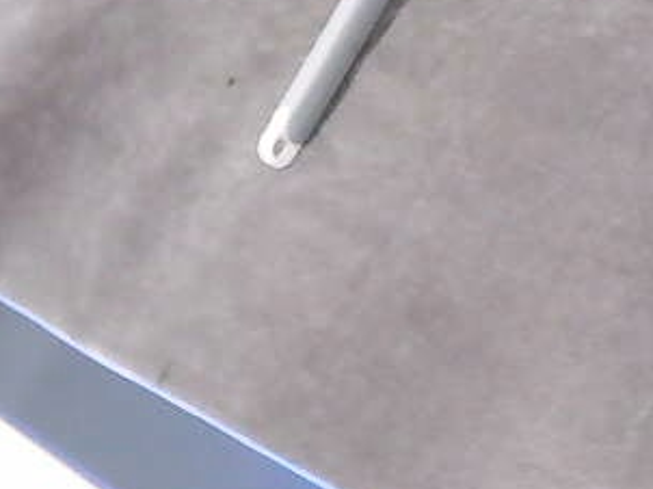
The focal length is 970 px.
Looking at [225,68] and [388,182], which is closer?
[388,182]

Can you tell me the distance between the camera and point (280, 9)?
0.524 metres

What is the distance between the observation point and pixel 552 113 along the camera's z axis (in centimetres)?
41.0

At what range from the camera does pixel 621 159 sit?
1.256 feet

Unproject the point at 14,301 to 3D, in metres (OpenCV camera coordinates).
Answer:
(-0.159, 0.031, 0.531)

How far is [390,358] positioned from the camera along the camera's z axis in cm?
39.9

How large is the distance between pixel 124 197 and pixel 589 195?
0.249m

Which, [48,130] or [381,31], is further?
[48,130]

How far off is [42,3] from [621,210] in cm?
40.3

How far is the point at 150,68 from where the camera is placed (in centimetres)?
55.6

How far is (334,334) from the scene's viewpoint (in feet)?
1.374

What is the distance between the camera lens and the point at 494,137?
420 millimetres

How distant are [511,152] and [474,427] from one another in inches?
4.74

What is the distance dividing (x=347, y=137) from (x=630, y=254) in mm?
155

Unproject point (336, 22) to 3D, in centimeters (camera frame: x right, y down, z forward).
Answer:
(0.6, -10.4, 47.8)

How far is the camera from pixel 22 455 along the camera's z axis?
1.577 feet

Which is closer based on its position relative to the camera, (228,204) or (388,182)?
(388,182)

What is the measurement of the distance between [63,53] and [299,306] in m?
0.253

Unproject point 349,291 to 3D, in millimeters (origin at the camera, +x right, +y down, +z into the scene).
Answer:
(10, 20, 425)

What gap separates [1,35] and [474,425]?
41.6 centimetres

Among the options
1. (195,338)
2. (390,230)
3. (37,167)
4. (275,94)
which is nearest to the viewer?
(390,230)

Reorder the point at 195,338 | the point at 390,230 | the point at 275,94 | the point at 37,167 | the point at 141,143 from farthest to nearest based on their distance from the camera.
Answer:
the point at 37,167 → the point at 141,143 → the point at 275,94 → the point at 195,338 → the point at 390,230

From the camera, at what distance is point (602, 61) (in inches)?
16.06
